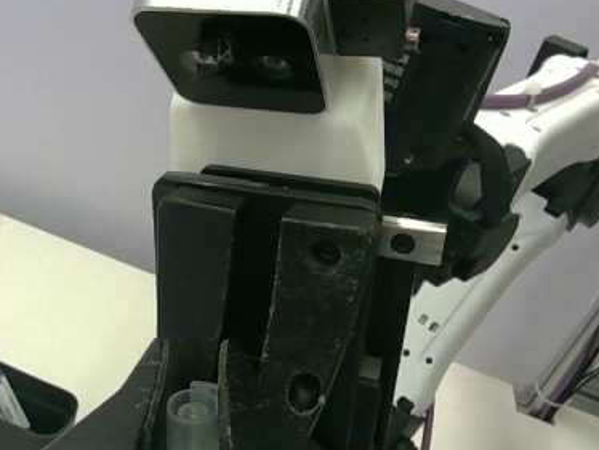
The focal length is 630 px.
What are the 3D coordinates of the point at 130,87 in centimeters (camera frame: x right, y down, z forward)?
(-20.8, -16.8, 76.3)

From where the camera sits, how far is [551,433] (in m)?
0.79

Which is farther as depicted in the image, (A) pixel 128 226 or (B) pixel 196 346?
(A) pixel 128 226

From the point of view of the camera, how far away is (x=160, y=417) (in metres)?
0.10

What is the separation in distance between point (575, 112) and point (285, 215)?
11.95 inches

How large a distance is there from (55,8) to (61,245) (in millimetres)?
292

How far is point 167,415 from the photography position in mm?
117

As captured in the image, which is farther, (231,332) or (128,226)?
(128,226)

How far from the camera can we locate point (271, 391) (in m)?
0.15

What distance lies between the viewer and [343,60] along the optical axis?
0.15 m

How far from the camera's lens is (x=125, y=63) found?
0.75m

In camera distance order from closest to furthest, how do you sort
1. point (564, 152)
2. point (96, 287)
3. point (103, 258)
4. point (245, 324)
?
1. point (245, 324)
2. point (564, 152)
3. point (96, 287)
4. point (103, 258)

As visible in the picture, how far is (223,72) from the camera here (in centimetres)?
14.5

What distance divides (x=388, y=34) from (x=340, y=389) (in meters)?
0.08

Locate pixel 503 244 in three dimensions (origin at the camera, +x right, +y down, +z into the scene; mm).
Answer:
(93, 9, 300)

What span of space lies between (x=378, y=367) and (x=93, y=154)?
70.5 cm

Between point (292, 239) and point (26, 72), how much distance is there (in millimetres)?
750

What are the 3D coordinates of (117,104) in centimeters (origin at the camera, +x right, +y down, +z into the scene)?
(-22.8, -15.0, 77.4)

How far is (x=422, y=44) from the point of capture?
0.676 feet

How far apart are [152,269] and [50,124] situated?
23.6 centimetres

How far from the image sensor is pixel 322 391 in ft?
0.47

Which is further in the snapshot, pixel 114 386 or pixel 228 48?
pixel 114 386

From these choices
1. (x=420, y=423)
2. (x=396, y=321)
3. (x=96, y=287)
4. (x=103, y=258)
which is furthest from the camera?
(x=103, y=258)
